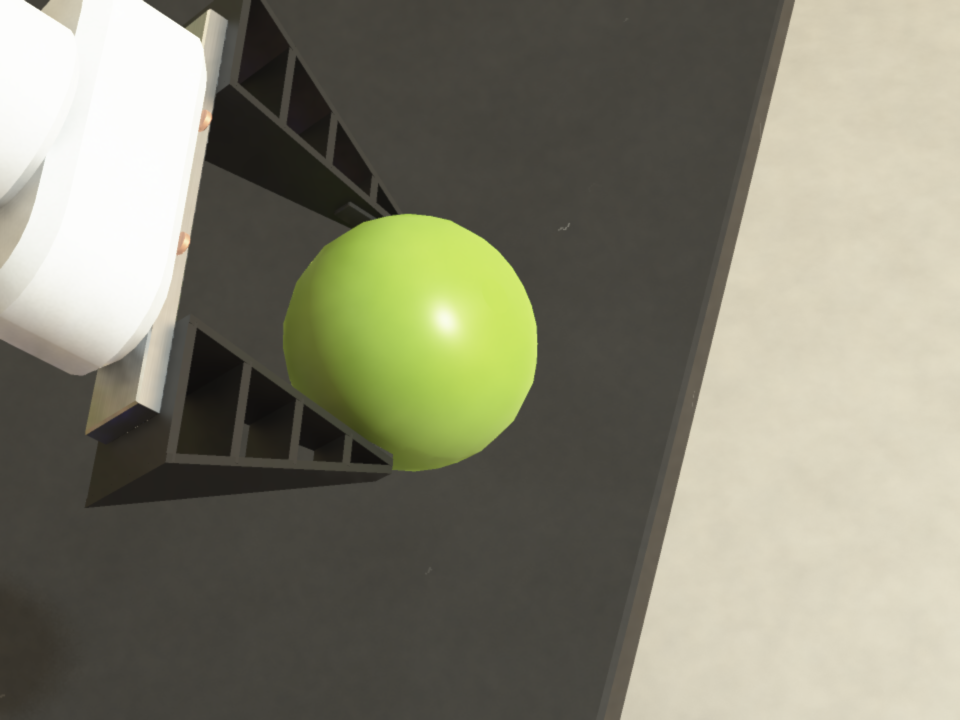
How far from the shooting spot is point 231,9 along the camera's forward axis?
16.29 inches

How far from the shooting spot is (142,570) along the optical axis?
0.608m

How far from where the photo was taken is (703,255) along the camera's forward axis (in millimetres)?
696

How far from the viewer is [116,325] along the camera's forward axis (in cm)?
34.8

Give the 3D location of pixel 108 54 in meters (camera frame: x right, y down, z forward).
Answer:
(-0.077, -0.063, 0.364)

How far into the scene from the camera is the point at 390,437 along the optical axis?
1.313ft

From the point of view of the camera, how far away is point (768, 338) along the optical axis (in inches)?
62.64

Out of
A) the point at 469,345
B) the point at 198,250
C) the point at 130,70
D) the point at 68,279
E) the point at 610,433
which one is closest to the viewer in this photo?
the point at 68,279

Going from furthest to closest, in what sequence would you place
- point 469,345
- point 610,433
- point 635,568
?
point 610,433 > point 635,568 > point 469,345

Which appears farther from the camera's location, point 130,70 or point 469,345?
point 469,345

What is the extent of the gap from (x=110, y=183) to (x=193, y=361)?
1.68 inches

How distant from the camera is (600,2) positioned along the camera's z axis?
2.739 feet

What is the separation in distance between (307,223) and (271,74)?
31.6 centimetres

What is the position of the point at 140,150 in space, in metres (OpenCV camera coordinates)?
(-0.070, -0.043, 0.360)

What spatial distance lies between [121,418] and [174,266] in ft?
0.118

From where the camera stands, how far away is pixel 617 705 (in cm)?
56.8

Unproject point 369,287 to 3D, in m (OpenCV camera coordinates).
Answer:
(-0.025, -0.016, 0.394)

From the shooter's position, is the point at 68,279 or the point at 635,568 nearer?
the point at 68,279

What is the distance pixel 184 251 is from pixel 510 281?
8.4 cm

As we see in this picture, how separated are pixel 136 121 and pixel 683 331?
0.339m

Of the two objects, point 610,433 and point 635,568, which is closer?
point 635,568

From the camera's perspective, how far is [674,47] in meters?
0.801

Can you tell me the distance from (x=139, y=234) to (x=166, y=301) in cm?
1.8
